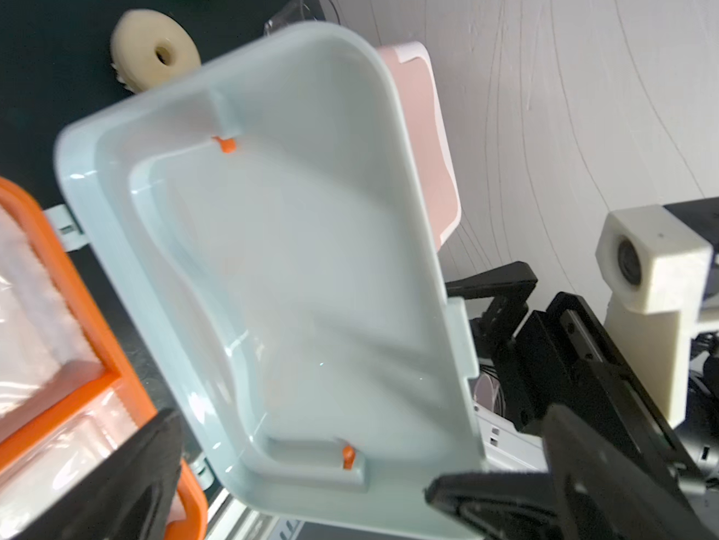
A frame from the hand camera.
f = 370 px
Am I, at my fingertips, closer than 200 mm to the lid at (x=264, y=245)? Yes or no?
Yes
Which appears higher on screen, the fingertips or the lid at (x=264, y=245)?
The lid at (x=264, y=245)
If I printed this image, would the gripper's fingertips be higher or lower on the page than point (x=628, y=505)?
Higher
